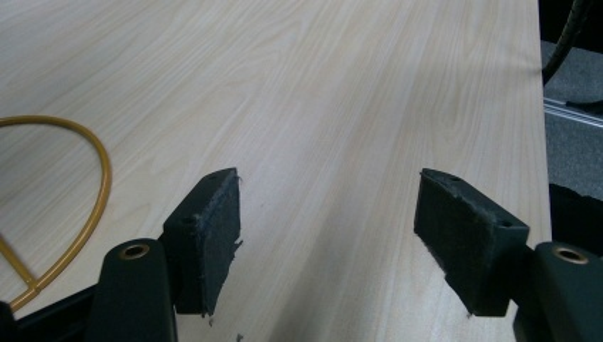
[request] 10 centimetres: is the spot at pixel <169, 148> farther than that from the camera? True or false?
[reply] True
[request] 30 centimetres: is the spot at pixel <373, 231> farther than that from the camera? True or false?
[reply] False
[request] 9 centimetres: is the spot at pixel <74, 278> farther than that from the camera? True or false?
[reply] True
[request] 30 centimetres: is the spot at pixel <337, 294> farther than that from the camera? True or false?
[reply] False
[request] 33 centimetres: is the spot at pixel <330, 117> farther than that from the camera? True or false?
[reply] False
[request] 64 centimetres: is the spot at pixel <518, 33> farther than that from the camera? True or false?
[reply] False
